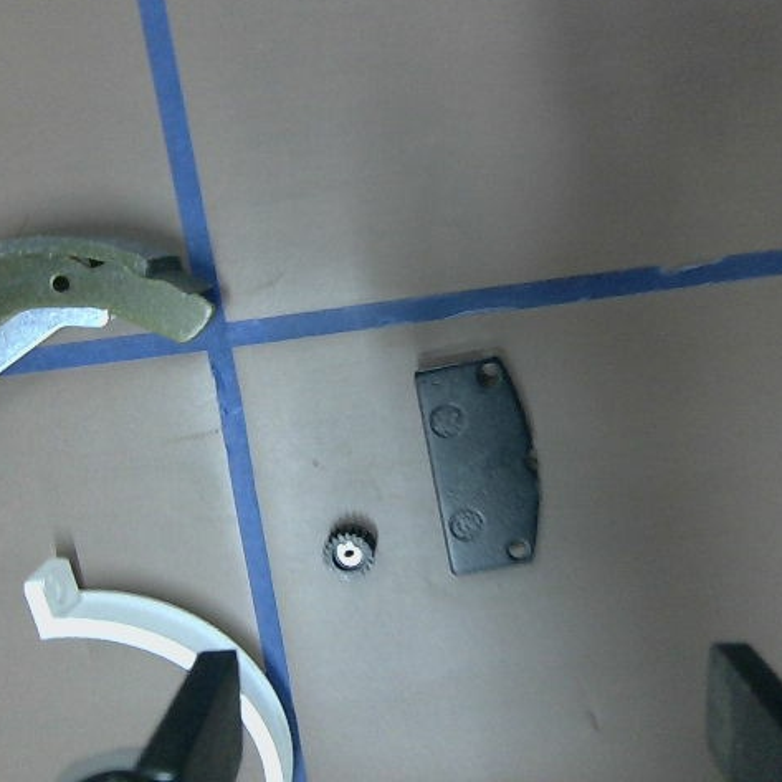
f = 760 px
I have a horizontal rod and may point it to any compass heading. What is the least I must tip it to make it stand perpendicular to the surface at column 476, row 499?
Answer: 81°.
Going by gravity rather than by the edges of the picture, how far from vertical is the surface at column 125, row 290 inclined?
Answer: 78°.
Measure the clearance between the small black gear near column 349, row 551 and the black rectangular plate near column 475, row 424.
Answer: 34 mm.
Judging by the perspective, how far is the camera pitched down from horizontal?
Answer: 75°.
